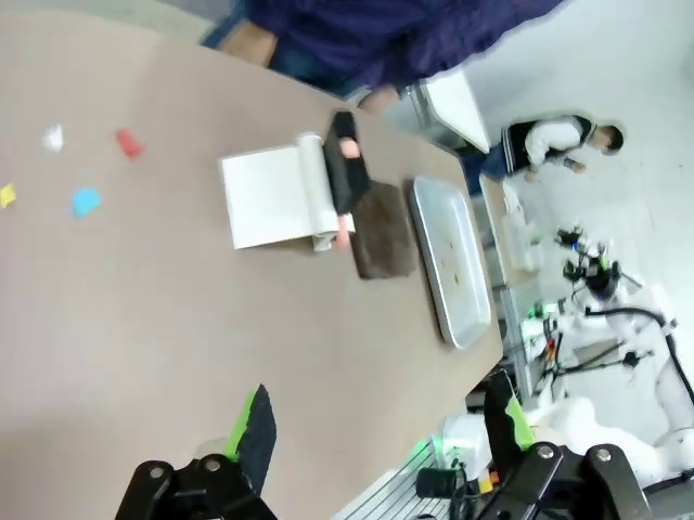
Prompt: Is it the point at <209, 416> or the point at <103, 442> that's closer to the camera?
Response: the point at <103, 442>

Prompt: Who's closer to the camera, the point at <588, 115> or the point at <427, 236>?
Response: the point at <427, 236>

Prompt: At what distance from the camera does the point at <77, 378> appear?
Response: 24.3 centimeters

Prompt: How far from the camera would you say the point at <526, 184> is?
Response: 353.4 centimeters

